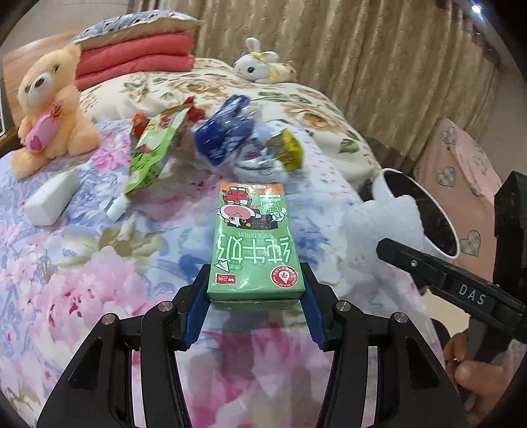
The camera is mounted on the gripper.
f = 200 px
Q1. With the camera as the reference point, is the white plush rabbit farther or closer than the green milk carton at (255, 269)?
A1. Farther.

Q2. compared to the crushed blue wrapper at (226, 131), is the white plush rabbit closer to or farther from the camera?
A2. Farther.

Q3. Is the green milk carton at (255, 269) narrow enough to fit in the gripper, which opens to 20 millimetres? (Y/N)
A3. N.

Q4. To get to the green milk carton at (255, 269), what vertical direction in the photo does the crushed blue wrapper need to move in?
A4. Down.

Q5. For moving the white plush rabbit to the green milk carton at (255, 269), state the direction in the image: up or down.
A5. Down.

